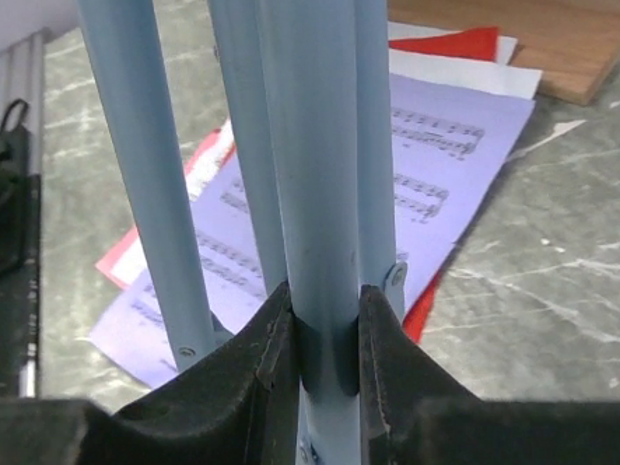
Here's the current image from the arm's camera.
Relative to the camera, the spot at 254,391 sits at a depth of 8.2 cm.
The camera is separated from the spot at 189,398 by 7.9 cm.
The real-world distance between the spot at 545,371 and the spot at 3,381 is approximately 39.1 cm.
